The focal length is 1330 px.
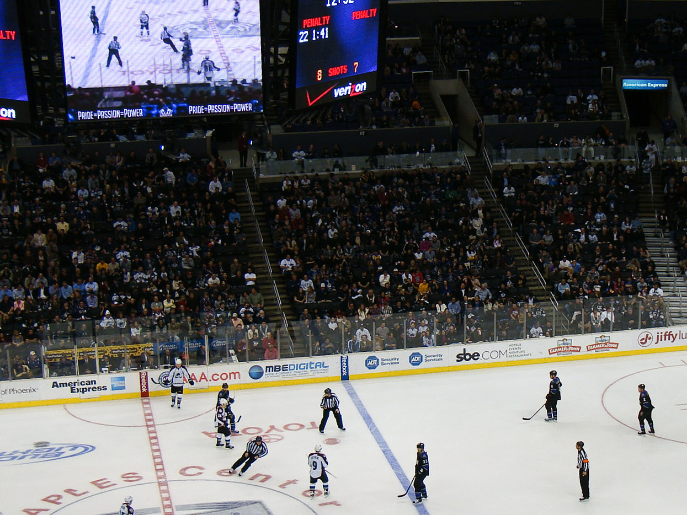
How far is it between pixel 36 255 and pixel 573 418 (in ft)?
48.9

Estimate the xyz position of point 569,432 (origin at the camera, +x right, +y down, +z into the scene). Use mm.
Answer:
(5057, 3909, 29360)

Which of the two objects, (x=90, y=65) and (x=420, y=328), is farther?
(x=420, y=328)

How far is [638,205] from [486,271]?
6445mm

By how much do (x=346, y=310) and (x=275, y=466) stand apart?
821 cm

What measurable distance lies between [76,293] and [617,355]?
1429 cm

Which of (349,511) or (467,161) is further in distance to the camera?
(467,161)

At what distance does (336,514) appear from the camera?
996 inches

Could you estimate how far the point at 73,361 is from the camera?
107 feet

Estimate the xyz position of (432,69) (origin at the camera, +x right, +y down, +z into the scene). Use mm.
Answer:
(3044, -6383, 45678)

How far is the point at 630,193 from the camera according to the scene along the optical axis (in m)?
40.4

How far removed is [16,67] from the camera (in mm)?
23401

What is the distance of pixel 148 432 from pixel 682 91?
78.4 ft

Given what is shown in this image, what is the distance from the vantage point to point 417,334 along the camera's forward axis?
111ft

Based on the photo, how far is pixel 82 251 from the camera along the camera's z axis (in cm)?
3630

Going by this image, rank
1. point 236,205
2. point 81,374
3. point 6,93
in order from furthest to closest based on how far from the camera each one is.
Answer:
point 236,205 > point 81,374 > point 6,93

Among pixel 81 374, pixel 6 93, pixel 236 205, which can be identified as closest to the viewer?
pixel 6 93

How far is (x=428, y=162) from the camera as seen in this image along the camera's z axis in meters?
41.3

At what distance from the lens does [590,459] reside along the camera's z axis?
2772cm

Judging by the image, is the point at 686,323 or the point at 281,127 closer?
the point at 686,323

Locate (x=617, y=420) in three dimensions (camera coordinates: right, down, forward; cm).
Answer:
(629, 373, 2999)

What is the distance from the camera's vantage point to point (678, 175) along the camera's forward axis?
133ft

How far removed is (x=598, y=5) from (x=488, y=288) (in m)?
16.5
